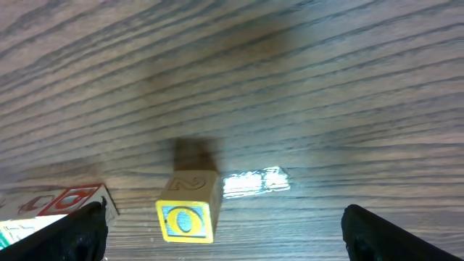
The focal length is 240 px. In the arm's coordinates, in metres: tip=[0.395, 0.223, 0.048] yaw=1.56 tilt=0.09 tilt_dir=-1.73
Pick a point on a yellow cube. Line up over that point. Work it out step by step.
Yellow cube: at (189, 201)
Where the gripper would land: (237, 151)
Gap right in the image ≈ -0.024 m
Gap up in the image ≈ -0.015 m
Image right, in the arm's axes = (cos(yaw), sin(yaw)) = (cos(1.56), sin(1.56)) = (0.011, 1.000)
Image up, in the arm's axes = (-sin(yaw), cos(yaw)) = (-1.000, 0.011)
Move = gap right · image right + gap up · image up = -0.024 · (0.011, 1.000) + (-0.015) · (-1.000, 0.011) = (0.015, -0.024) m
Goal = tip + move = (0.395, 0.223) + (0.015, -0.024) = (0.410, 0.199) m
Distance to move = √(0.015² + (-0.024)²) = 0.028 m
Lined up before moving (within 0.02 m)? 0.028 ≥ 0.02, so no
